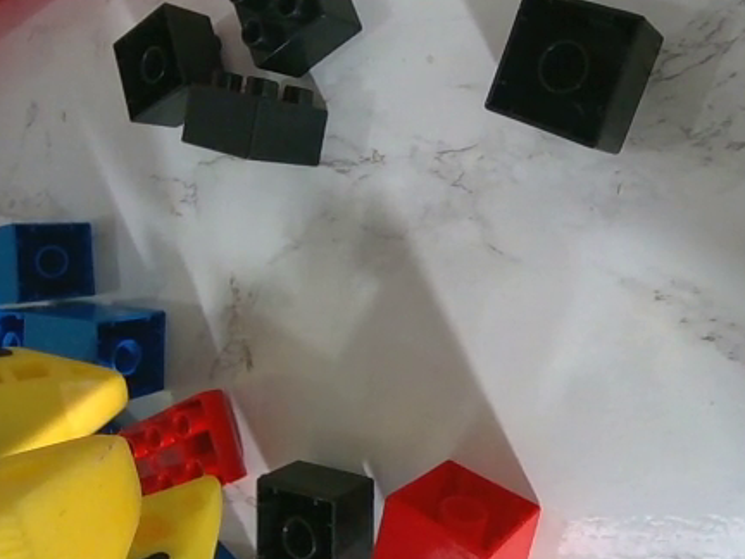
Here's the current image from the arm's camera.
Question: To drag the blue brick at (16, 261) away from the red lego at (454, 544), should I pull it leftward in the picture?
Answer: yes

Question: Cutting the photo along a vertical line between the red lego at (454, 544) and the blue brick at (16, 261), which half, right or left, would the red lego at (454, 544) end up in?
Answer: right

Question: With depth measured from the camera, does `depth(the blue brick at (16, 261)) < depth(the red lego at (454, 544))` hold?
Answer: no

